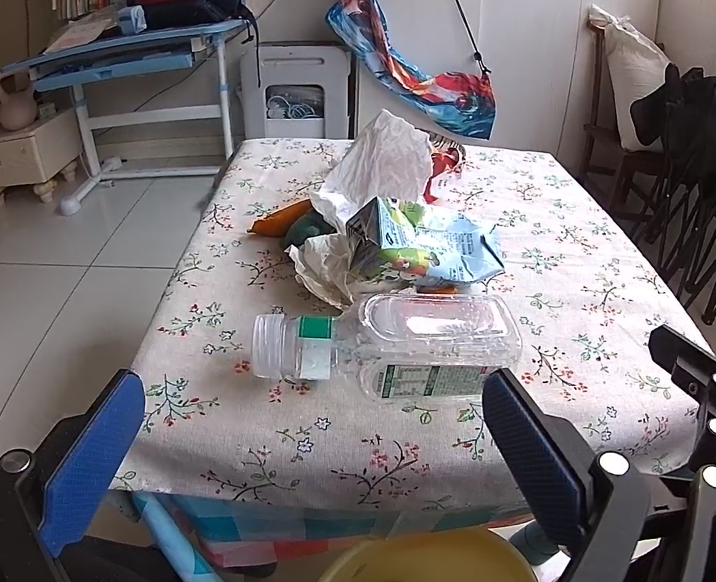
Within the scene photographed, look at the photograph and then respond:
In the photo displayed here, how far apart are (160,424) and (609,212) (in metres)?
1.45

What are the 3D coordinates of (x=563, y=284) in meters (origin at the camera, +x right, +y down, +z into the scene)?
(0.196, -0.003, 0.368)

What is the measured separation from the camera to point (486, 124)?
1301 mm

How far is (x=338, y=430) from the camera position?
0.795 feet

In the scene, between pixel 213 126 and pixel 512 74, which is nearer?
pixel 512 74

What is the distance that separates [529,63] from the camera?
48.06 inches

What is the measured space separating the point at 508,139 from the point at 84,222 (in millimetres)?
1532

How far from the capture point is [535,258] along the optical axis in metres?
0.40

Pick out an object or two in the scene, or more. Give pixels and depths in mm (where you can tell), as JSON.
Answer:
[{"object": "green label band", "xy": [315, 328]}, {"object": "floral tablecloth", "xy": [382, 447], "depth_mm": 235}, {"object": "crushed blue-and-green drink carton", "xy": [423, 245], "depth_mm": 308}]

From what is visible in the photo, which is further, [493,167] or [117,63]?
[117,63]

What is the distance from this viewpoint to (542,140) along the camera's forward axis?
1411 mm

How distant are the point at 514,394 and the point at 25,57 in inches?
82.38

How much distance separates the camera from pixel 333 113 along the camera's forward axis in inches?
51.81

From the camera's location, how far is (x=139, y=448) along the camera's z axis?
22.3 cm

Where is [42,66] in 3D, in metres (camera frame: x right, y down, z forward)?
(-0.971, -0.686, 0.894)

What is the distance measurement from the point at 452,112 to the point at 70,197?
1373mm

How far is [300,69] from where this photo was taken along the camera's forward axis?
1.21 m

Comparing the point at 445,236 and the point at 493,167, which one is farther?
the point at 493,167
